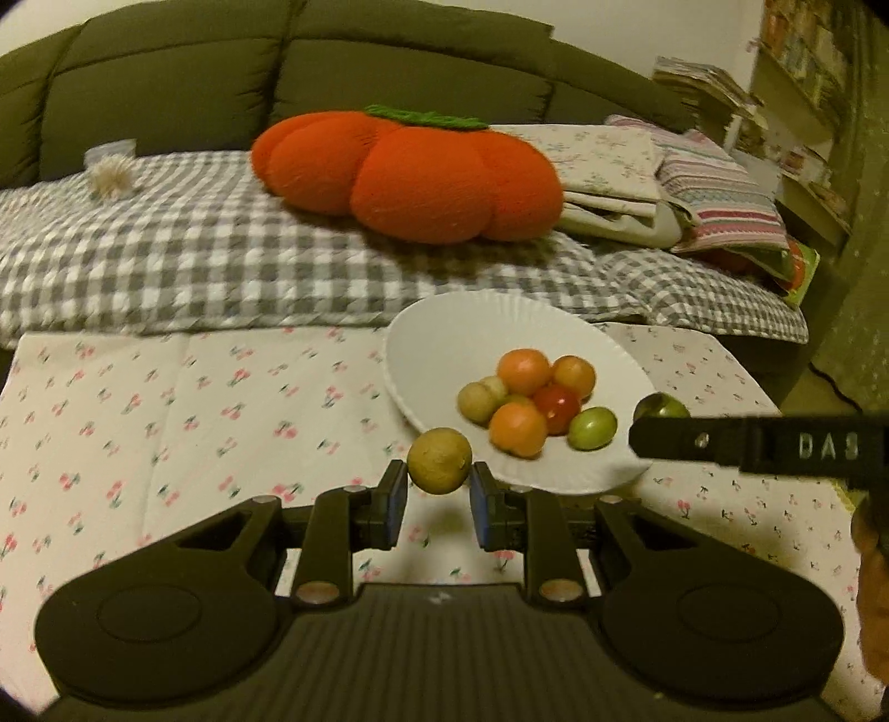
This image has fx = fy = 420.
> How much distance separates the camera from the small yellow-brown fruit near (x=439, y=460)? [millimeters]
The small yellow-brown fruit near (x=439, y=460) sits about 141 millimeters away.
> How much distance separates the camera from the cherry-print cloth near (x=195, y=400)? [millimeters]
The cherry-print cloth near (x=195, y=400) sits about 253 millimeters away.
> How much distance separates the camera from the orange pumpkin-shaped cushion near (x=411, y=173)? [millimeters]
The orange pumpkin-shaped cushion near (x=411, y=173) sits about 320 millimeters away.
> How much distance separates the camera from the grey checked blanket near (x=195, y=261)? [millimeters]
The grey checked blanket near (x=195, y=261) sits about 301 millimeters away.
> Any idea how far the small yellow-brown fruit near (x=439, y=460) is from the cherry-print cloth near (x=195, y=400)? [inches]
roughly 8.0 inches
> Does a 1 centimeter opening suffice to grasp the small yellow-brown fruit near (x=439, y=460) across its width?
No.
